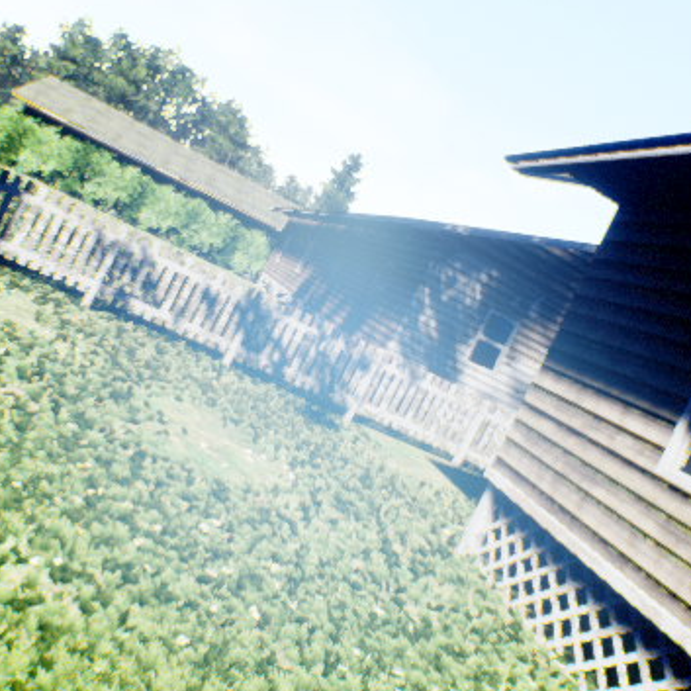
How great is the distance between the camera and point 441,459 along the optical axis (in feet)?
41.1

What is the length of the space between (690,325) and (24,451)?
5660mm

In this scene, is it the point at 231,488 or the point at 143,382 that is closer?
the point at 231,488

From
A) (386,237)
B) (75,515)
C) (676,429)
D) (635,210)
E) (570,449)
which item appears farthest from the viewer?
(386,237)

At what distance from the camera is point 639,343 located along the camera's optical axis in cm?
624

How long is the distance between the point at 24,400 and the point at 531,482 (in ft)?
16.5

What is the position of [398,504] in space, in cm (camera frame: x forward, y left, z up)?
(824, -67, -194)

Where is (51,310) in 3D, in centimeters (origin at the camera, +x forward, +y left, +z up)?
(889, 417, 55)

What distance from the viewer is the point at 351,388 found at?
1163 cm

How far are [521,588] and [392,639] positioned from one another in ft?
7.52

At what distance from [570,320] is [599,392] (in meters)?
1.12

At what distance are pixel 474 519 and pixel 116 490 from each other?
4294 mm

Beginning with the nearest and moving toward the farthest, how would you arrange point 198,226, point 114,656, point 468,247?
point 114,656 → point 468,247 → point 198,226

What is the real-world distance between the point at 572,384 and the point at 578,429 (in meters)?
0.54

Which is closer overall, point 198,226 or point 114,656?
point 114,656

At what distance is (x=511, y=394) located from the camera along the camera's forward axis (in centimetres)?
1717

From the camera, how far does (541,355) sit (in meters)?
17.2

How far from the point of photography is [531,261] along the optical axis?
16.4 metres

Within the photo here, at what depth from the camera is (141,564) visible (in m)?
4.08

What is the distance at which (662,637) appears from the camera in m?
5.12

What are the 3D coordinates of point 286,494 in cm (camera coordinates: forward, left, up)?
(663, 60, -147)

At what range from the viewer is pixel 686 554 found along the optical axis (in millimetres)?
5071

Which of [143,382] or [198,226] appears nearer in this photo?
[143,382]
